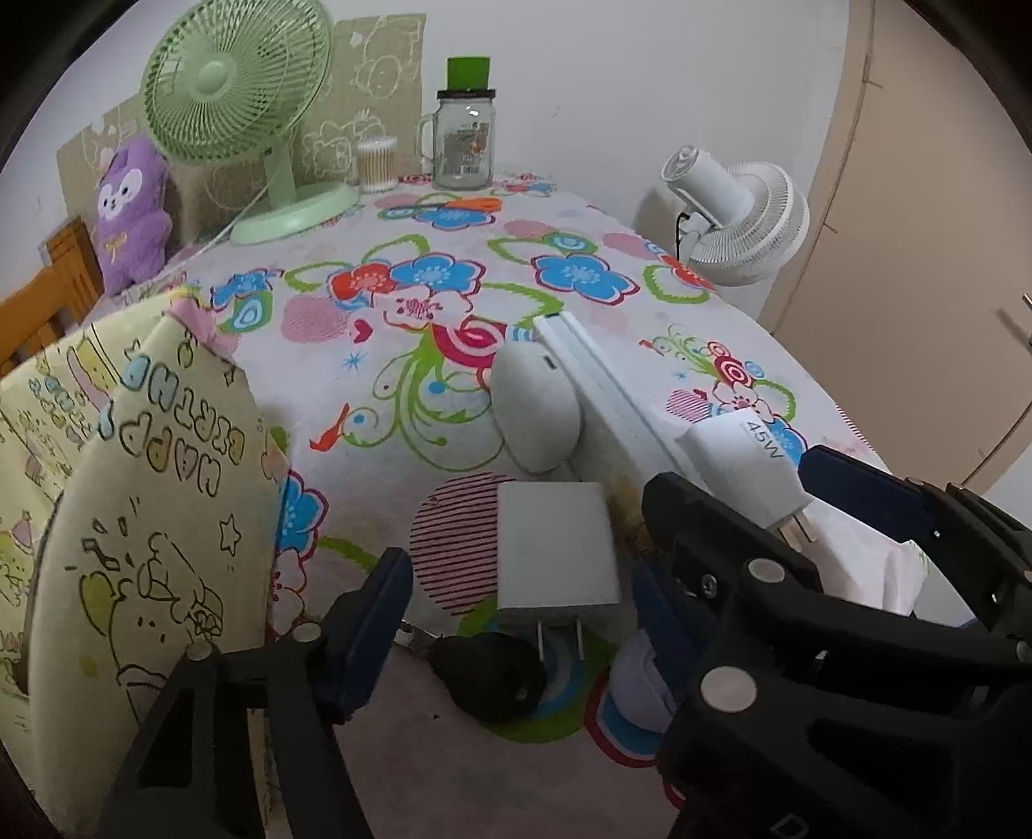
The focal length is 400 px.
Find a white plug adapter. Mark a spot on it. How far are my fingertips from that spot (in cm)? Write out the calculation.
Where the fingertips would meet: at (518, 554), depth ≈ 13.1 cm
White plug adapter: at (558, 549), depth ≈ 12.3 cm
Forward = object depth - fingertip depth = 12.3 - 13.1 = -0.8 cm
Right of the fingertips ≈ 1.3 cm
Down from the fingertips ≈ -0.4 cm
Total distance = sqrt(forward^2 + right^2 + down^2) = sqrt((-0.8)^2 + 1.3^2 + (-0.4)^2) = 1.6 cm
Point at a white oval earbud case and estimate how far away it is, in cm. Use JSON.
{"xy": [536, 407], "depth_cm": 14.2}
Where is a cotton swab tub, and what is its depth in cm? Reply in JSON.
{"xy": [378, 165], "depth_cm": 39.5}
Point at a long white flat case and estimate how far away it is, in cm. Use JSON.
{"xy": [613, 394], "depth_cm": 14.2}
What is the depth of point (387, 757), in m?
0.095
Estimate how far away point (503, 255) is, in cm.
29.3
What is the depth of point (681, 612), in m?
0.069
